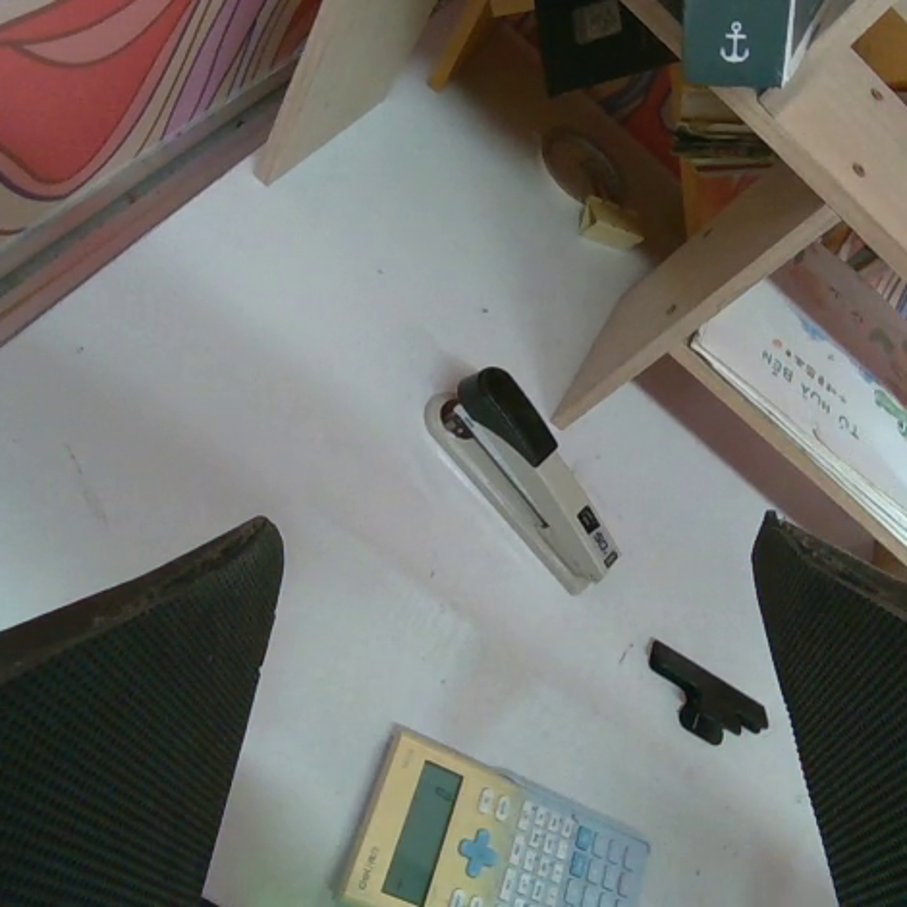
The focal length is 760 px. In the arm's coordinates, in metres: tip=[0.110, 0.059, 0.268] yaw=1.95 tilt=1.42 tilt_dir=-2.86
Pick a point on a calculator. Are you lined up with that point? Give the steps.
Calculator: at (458, 834)
Going straight down, the gripper lands at: (216, 723)
Error right in the picture ~ 0.117 m
Error up in the picture ~ -0.043 m
Picture right, in the arm's axes = (cos(yaw), sin(yaw)) = (cos(1.95), sin(1.95)) = (-0.370, 0.929)
Picture up, in the arm's axes = (-sin(yaw), cos(yaw)) = (-0.929, -0.370)
Move = error right * picture right + error up * picture up = 0.117 * (-0.370, 0.929) + (-0.043) * (-0.929, -0.370) = (-0.003, 0.125) m
Goal = tip + move = (0.110, 0.059) + (-0.003, 0.125) = (0.107, 0.184) m
Length of the move = sqrt((-0.003)**2 + 0.125**2) = 0.125 m
Lined up (within 0.02 m)? 0.125 >= 0.02, so no
